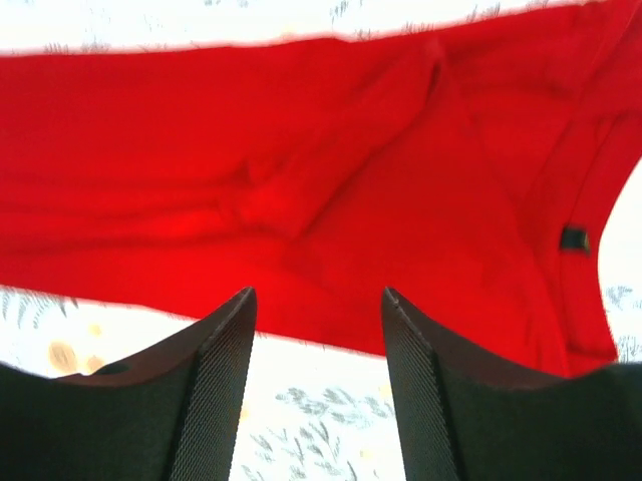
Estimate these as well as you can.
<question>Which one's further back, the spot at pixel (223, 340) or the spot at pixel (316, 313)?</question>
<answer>the spot at pixel (316, 313)</answer>
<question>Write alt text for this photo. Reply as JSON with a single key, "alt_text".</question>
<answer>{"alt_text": "A wrinkled red garment lying on a white surface with a leaf and flower print, with two black gripper fingers in the foreground."}</answer>
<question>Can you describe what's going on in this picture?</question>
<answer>A creased piece of bright red clothing is spread over a pale surface patterned with leaves and flowers. Two black gripper fingers reach in from the bottom of the view, open and not holding anything.</answer>
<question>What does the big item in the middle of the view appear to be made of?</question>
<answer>Soft fabric</answer>
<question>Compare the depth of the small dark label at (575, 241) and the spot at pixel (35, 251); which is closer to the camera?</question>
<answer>the small dark label at (575, 241)</answer>
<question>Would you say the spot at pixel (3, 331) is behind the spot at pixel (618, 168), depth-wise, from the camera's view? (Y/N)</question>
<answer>Y</answer>
